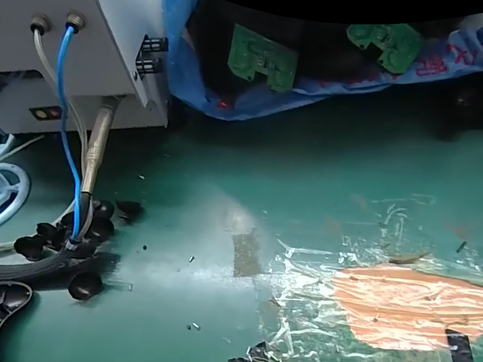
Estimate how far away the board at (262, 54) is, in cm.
39.9
